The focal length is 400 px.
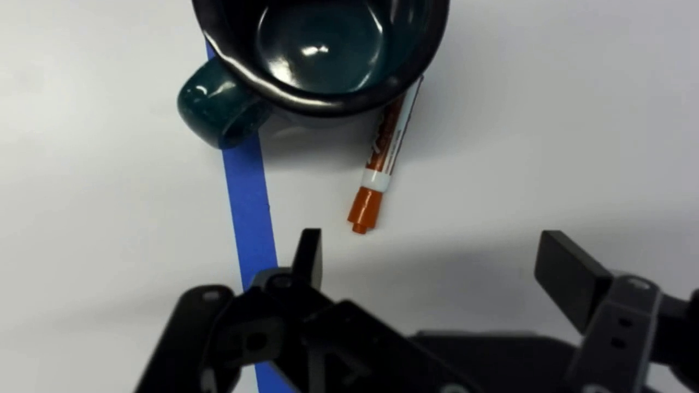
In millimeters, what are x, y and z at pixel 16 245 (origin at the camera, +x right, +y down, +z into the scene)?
(-199, 28, 238)

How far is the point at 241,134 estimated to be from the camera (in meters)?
0.201

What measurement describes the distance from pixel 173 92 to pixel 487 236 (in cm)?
22.0

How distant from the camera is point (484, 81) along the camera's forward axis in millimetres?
262

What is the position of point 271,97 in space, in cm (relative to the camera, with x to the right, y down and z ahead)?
(-3.2, -4.0, 16.1)

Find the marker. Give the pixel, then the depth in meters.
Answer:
[384, 148], 0.246 meters

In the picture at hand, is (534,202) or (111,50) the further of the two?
(534,202)

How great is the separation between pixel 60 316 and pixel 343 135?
0.205m

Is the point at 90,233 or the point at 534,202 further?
the point at 534,202

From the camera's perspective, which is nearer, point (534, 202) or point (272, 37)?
point (272, 37)

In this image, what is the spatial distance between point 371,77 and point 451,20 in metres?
0.071

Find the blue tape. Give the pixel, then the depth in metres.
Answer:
(249, 201), 0.251 metres

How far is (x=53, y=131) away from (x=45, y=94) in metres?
0.022

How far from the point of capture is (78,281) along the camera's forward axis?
24.3 centimetres

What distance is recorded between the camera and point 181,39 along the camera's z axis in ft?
0.783

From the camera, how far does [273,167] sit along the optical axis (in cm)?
25.1

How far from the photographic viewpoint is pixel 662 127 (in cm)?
27.8

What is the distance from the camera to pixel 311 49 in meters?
0.231

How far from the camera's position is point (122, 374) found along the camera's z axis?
250 mm
